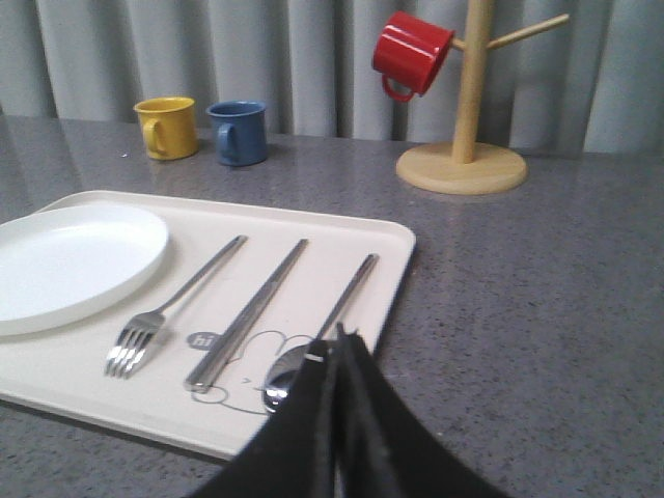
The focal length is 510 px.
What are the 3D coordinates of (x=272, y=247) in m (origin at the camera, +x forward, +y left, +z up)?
(0.455, 0.050, -0.009)

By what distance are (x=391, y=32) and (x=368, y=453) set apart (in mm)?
538

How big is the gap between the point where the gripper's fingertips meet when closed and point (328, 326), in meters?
0.239

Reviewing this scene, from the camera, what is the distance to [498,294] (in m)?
0.384

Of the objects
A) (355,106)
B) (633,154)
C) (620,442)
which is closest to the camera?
(620,442)

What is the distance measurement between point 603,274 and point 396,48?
0.306m

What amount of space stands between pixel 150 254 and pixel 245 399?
0.190m

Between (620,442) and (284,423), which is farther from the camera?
(620,442)

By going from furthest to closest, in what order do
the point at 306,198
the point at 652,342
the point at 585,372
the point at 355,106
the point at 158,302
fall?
the point at 355,106 → the point at 306,198 → the point at 158,302 → the point at 652,342 → the point at 585,372

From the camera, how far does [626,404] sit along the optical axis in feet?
0.946

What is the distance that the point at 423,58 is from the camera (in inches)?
21.19

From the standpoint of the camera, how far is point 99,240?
0.473 m

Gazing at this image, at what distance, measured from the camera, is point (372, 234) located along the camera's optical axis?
1.532 ft

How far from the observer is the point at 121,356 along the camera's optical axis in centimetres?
32.9

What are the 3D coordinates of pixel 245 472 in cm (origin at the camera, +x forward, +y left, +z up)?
(6.7, 1.1, -3.0)

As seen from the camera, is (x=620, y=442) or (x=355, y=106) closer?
(x=620, y=442)

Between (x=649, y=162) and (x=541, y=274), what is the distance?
31.9 centimetres

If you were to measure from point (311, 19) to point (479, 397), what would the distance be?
56.3 cm

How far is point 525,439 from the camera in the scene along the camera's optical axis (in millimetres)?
269

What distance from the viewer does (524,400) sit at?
292 mm

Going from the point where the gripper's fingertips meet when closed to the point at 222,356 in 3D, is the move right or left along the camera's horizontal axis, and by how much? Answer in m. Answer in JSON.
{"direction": "left", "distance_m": 0.071}

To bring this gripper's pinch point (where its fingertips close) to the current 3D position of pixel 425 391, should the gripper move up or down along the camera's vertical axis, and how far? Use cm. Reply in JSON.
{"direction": "down", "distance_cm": 5.9}

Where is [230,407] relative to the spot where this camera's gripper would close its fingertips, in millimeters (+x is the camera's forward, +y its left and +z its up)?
(178, 59, -66)

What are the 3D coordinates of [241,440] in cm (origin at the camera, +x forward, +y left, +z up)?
(27.3, 4.7, -10.8)

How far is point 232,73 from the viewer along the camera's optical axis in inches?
30.33

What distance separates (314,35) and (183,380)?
53.4 centimetres

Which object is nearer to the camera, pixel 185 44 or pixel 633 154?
pixel 633 154
